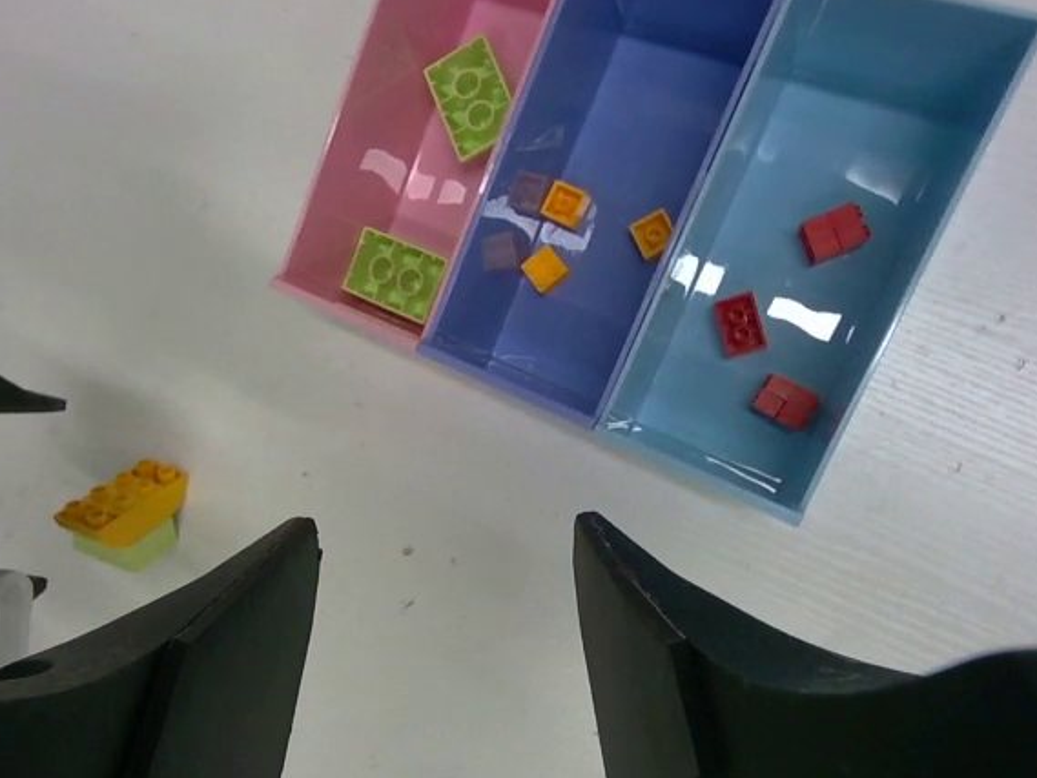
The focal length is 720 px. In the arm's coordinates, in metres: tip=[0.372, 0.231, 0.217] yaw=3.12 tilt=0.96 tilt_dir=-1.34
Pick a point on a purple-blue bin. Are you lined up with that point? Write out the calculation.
Purple-blue bin: pixel (638, 75)
Going straight down, the gripper lands at: (600, 493)
Offset right in the image: about 0.023 m
Offset up in the image: about 0.183 m
Image right, in the arm's axes = (cos(yaw), sin(yaw)) = (cos(3.12), sin(3.12)) = (-1.000, 0.022)
Image up, in the arm's axes = (-sin(yaw), cos(yaw)) = (-0.022, -1.000)
Move = offset right * image right + offset up * image up = 0.023 * (-1.000, 0.022) + 0.183 * (-0.022, -1.000) = (-0.027, -0.182) m
New position = tip + move = (0.372, 0.231) + (-0.027, -0.182) = (0.345, 0.049) m
Length of the move = sqrt((-0.027)^2 + (-0.182)^2) = 0.184 m
Lined up (within 0.02 m)? 0.184 >= 0.02, so no
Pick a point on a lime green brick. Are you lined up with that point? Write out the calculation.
Lime green brick: pixel (472, 95)
Going straight down, the gripper lands at: (600, 493)
Offset right in the image: about -0.047 m
Offset up in the image: about 0.177 m
Image right, in the arm's axes = (cos(yaw), sin(yaw)) = (cos(3.12), sin(3.12)) = (-1.000, 0.022)
Image up, in the arm's axes = (-sin(yaw), cos(yaw)) = (-0.022, -1.000)
Move = offset right * image right + offset up * image up = -0.047 * (-1.000, 0.022) + 0.177 * (-0.022, -1.000) = (0.043, -0.178) m
New position = tip + move = (0.372, 0.231) + (0.043, -0.178) = (0.415, 0.053) m
Length of the move = sqrt(0.043^2 + (-0.178)^2) = 0.183 m
Lined up (within 0.02 m)? 0.183 >= 0.02, so no
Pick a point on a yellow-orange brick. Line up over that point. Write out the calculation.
Yellow-orange brick: pixel (121, 512)
Going straight down, the gripper lands at: (600, 493)
Offset right in the image: about -0.242 m
Offset up in the image: about -0.009 m
Image right, in the arm's axes = (cos(yaw), sin(yaw)) = (cos(3.12), sin(3.12)) = (-1.000, 0.022)
Image up, in the arm's axes = (-sin(yaw), cos(yaw)) = (-0.022, -1.000)
Move = offset right * image right + offset up * image up = -0.242 * (-1.000, 0.022) + (-0.009) * (-0.022, -1.000) = (0.242, 0.004) m
New position = tip + move = (0.372, 0.231) + (0.242, 0.004) = (0.614, 0.235) m
Length of the move = sqrt(0.242^2 + 0.004^2) = 0.242 m
Lined up before moving (within 0.02 m)? 0.242 >= 0.02, so no
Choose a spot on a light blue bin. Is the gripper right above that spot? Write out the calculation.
Light blue bin: pixel (873, 102)
Going straight down, the gripper lands at: (600, 493)
Offset right in the image: about 0.114 m
Offset up in the image: about 0.153 m
Image right, in the arm's axes = (cos(yaw), sin(yaw)) = (cos(3.12), sin(3.12)) = (-1.000, 0.022)
Image up, in the arm's axes = (-sin(yaw), cos(yaw)) = (-0.022, -1.000)
Move = offset right * image right + offset up * image up = 0.114 * (-1.000, 0.022) + 0.153 * (-0.022, -1.000) = (-0.117, -0.150) m
New position = tip + move = (0.372, 0.231) + (-0.117, -0.150) = (0.255, 0.081) m
Length of the move = sqrt((-0.117)^2 + (-0.150)^2) = 0.190 m
Lined up (within 0.02 m)? 0.190 >= 0.02, so no
